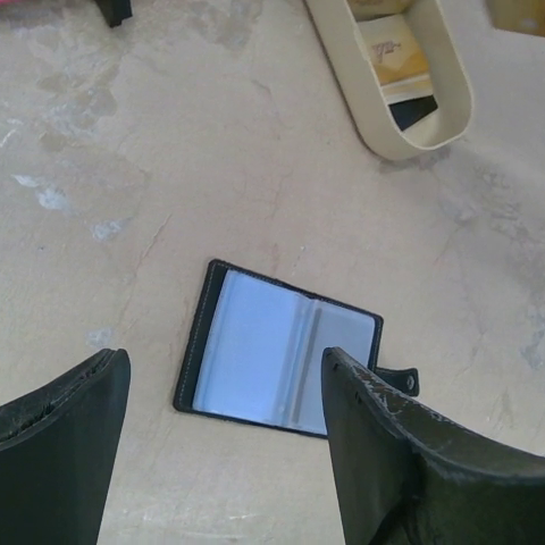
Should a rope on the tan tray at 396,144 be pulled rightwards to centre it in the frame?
no
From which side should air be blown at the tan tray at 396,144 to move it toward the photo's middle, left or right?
right
